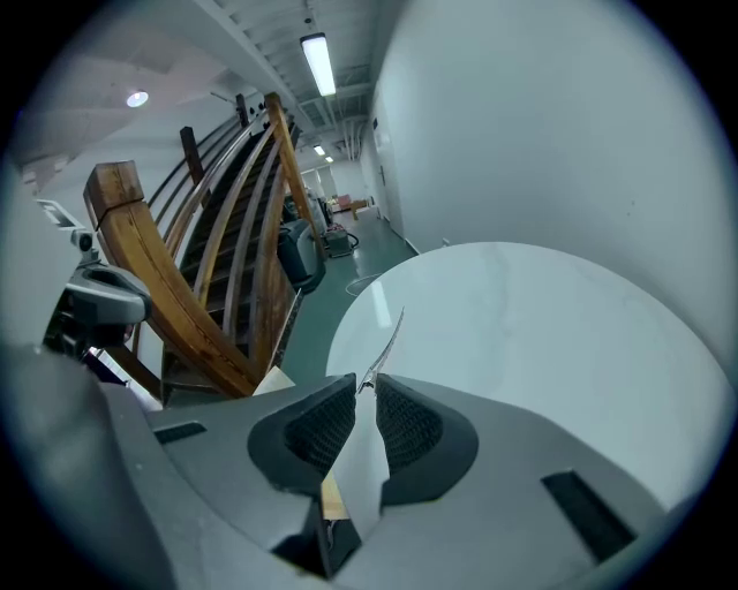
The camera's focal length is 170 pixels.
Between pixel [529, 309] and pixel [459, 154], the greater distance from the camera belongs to pixel [459, 154].
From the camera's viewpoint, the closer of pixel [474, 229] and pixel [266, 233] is pixel [474, 229].
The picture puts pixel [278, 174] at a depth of 161.4 cm.
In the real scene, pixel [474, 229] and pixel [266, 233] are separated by 149.8 cm, point to point.
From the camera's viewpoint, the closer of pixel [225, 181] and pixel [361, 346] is pixel [361, 346].
